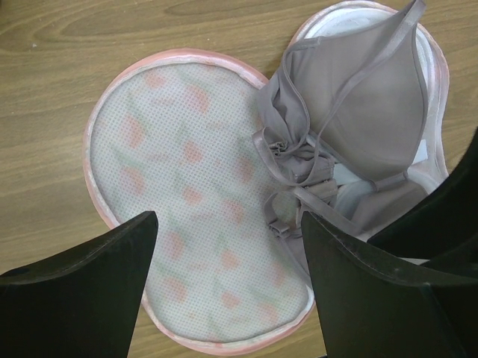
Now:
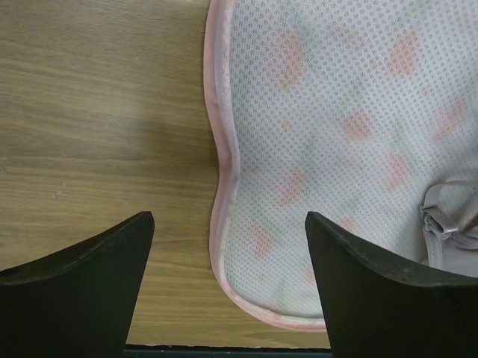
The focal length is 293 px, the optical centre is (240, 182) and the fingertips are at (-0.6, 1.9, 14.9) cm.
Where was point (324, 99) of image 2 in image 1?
[164, 189]
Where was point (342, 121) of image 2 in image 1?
[181, 196]
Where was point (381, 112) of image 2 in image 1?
[200, 182]
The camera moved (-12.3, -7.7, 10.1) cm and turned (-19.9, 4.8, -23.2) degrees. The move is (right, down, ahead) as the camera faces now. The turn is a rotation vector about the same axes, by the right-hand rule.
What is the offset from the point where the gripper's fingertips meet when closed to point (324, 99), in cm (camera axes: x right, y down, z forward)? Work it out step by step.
Same point in image 1: (164, 189)
Lens distortion: small
Without the rotation = (164, 189) rotated by (19.9, -4.8, 23.2) degrees = (156, 45)
Parallax in x = 156 - 324 = -168 px
Pixels from centre = 156 - 240 = -84 px
Depth = (focal length × move right - pixels from centre × move ahead) / parallax = (293 × (-12.3) - (-84) × 10.1) / (-168) = (-3603.9 - (-848.4)) / (-168) = -2755.5 / (-168) = 16.4 cm
Right of the camera = (x - centre x) × depth / focal length = (324 - 240) × 16.4 / 293 = 4.7 cm
Down from the camera = (y - centre y) × depth / focal length = (99 - 182) × 16.4 / 293 = -4.6 cm
From the fingertips = (right, down, depth) - fingertips = (4.7, -4.6, 16.4) - (-0.6, 1.9, 14.9) = (5.3, -6.5, 1.5) cm
Between the fingers? no
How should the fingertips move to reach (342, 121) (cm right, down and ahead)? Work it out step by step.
Same point in image 1: (181, 196)
Lens distortion: small
Without the rotation = (181, 196) rotated by (19.9, -4.8, 23.2) degrees = (172, 61)
Parallax in x = 172 - 342 = -170 px
Pixels from centre = 172 - 240 = -68 px
Depth = (focal length × move right - pixels from centre × move ahead) / parallax = (293 × (-12.3) - (-68) × 10.1) / (-170) = (-3603.9 - (-686.8)) / (-170) = -2917.1 / (-170) = 17.2 cm
Right of the camera = (x - centre x) × depth / focal length = (342 - 240) × 17.2 / 293 = 6.0 cm
Down from the camera = (y - centre y) × depth / focal length = (121 - 182) × 17.2 / 293 = -3.6 cm
From the fingertips = (right, down, depth) - fingertips = (6.0, -3.6, 17.2) - (-0.6, 1.9, 14.9) = (6.6, -5.5, 2.3) cm
Between the fingers? no
